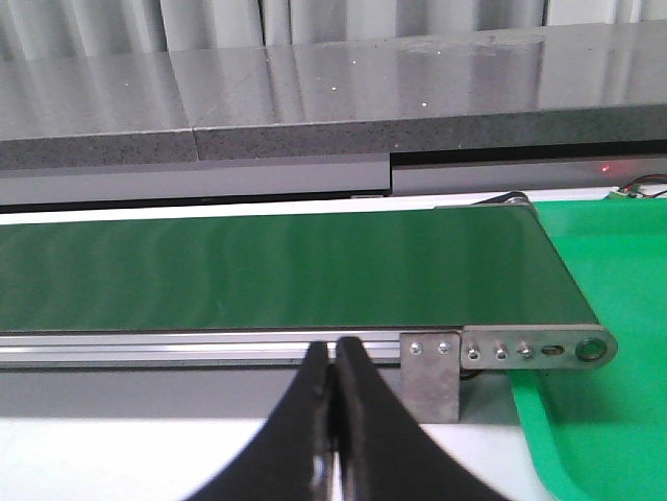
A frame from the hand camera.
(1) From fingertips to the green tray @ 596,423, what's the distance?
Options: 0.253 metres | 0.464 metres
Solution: 0.253 metres
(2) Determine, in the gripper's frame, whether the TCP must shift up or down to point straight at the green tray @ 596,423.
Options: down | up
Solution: down
